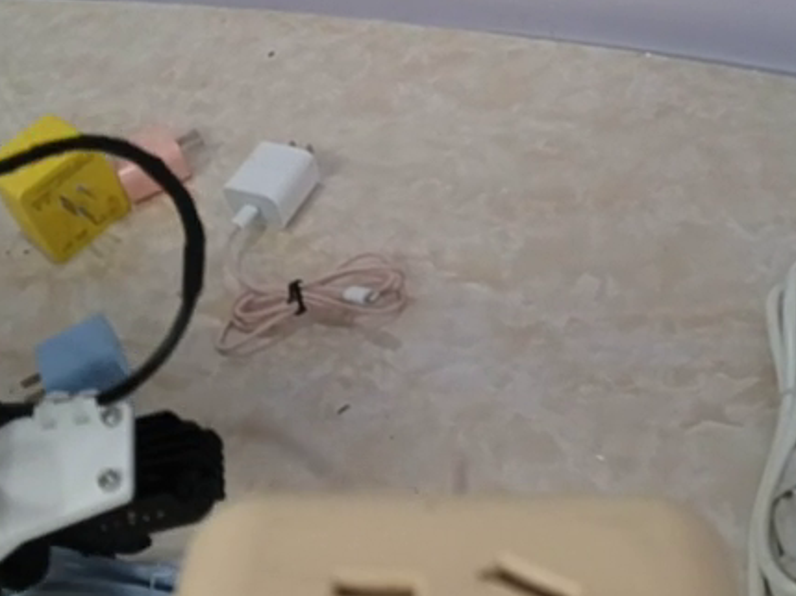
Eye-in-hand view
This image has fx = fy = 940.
Operator: If the plug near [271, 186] gets towed away from the middle of the image, which side goes first, left or right?
Robot: left
Operator: Which side of the photo is the plug not on, right or left?
Robot: right
Operator: Suppose you stand behind the camera facing the same way. Which shoulder, left or right, is the yellow cube socket closer to?
Robot: left
Operator: The yellow cube socket would linger in the frame longest under a pan in which direction, left or right?
Robot: left
